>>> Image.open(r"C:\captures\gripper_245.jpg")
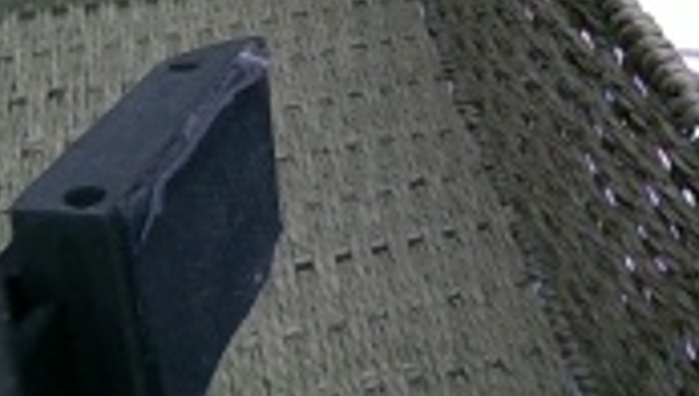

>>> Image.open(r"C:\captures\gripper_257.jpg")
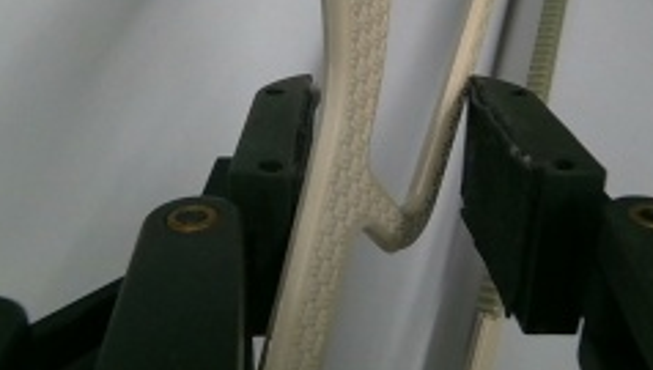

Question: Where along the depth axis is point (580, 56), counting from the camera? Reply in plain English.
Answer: Its depth is about 17.4 centimetres.

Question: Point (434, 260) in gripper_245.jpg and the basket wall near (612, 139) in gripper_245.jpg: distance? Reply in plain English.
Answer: I'd say 9.6 centimetres.

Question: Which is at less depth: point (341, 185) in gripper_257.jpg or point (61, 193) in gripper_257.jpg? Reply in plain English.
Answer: Point (341, 185) in gripper_257.jpg is nearer the lens.

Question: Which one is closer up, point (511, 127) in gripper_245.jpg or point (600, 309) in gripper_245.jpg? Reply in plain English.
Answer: That would be point (600, 309) in gripper_245.jpg.

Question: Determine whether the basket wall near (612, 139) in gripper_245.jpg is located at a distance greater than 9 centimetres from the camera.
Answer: yes

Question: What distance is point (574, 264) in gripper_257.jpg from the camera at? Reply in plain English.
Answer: It's about 8.0 centimetres away.

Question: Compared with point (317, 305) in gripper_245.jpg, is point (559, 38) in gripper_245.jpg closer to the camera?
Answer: yes

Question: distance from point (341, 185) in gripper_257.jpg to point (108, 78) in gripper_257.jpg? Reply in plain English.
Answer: They're about 8.3 centimetres apart.

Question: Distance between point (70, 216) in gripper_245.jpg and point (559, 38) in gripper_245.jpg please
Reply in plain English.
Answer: My estimate is 15.9 centimetres.

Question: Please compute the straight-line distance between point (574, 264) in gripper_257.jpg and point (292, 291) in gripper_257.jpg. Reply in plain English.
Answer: Just about 3.8 centimetres.

